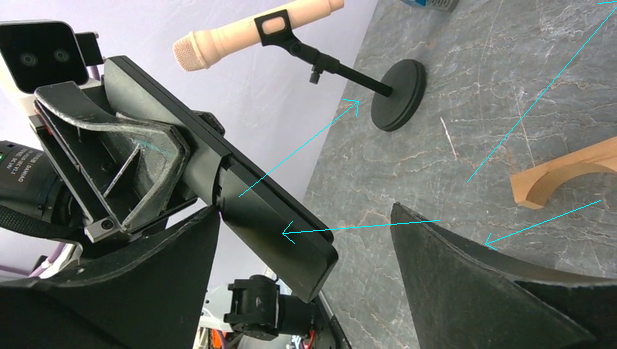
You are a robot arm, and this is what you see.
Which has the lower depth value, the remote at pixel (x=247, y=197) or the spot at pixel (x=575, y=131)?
The remote at pixel (x=247, y=197)
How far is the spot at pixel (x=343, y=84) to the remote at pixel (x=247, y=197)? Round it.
27in
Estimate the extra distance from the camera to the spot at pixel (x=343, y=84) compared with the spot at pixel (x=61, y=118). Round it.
23in
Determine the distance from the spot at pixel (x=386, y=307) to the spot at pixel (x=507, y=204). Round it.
8in
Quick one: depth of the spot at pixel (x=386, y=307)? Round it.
16in
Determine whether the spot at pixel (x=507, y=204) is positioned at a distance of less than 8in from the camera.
No
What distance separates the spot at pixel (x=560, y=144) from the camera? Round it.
10in
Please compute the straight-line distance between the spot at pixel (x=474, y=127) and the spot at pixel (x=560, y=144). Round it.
4in
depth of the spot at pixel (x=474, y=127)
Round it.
14in
